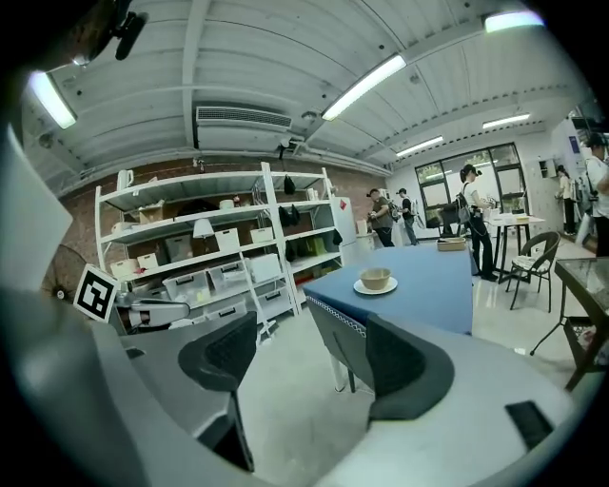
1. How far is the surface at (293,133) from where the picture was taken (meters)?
2.241 m.
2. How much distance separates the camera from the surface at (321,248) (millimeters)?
2366 mm.
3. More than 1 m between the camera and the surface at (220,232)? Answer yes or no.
Yes.
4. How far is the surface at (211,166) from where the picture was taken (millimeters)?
1798 mm.
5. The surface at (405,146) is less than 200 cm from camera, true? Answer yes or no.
No.
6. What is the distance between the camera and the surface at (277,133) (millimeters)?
1796 mm.
